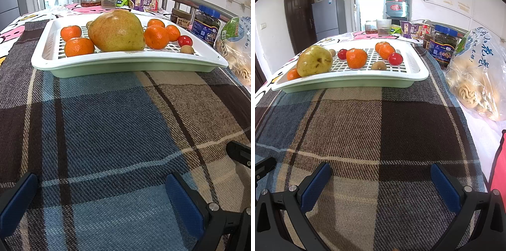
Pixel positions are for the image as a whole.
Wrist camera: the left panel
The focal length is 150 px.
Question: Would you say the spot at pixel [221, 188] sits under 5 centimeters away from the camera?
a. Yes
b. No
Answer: b.

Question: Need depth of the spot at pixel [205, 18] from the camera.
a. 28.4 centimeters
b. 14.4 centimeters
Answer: a.

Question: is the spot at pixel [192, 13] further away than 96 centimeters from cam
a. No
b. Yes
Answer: a.

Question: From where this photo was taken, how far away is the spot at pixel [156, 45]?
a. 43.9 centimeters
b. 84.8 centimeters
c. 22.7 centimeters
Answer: c.

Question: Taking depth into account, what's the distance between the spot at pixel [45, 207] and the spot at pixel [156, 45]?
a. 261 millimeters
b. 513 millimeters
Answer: a.

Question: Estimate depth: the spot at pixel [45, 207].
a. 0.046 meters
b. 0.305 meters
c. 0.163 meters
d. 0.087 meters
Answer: d.

